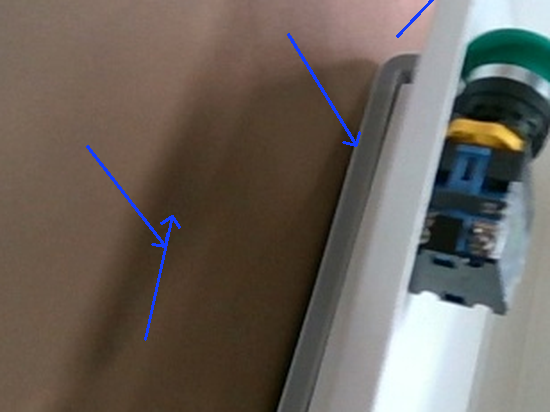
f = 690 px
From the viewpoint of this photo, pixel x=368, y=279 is 7 inches away.
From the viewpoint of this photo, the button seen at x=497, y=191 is 7 inches away.
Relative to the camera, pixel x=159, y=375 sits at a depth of 9 inches.
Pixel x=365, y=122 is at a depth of 14 inches.
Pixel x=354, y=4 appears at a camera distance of 13 inches.
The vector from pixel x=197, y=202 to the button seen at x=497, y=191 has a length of 4 inches.
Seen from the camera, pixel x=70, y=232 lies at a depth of 8 inches.
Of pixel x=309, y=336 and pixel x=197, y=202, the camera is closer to pixel x=197, y=202.
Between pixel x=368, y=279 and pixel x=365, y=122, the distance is 8 inches.
